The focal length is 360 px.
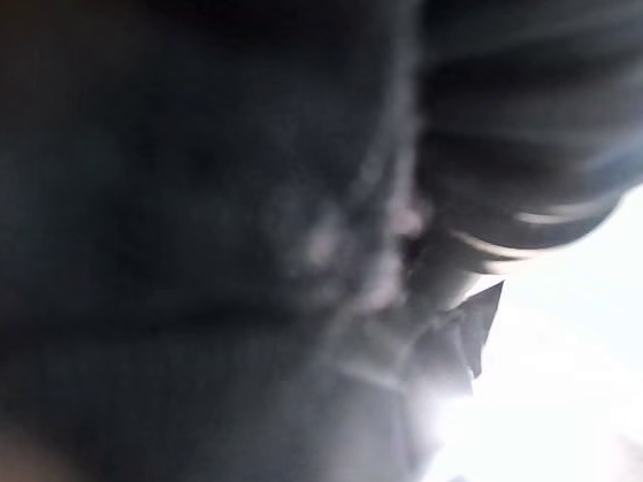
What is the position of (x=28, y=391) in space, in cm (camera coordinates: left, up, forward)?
(3.7, -1.9, 4.4)

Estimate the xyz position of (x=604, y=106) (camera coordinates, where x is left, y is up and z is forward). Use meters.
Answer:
(-0.045, 0.021, 0.059)

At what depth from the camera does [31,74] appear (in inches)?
2.86

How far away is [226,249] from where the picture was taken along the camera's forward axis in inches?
2.25

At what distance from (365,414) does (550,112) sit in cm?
6.5

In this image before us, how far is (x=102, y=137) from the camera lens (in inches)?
2.71

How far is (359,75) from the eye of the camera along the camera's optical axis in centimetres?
6.4

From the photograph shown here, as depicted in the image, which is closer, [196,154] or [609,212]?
[196,154]

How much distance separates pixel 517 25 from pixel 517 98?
14 millimetres

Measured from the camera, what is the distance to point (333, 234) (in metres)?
0.068

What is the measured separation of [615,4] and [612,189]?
3.5 cm

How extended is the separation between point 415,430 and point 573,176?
5.7 cm

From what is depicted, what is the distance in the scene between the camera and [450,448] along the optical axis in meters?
0.073

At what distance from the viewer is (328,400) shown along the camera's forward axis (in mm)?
59

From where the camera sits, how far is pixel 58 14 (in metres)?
0.064

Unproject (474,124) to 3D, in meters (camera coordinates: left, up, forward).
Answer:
(-0.031, 0.023, 0.076)

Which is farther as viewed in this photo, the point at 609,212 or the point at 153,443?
the point at 609,212

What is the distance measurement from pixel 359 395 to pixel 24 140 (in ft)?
0.263

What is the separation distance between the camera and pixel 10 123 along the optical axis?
0.233 ft

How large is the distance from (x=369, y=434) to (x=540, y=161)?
6.3 cm
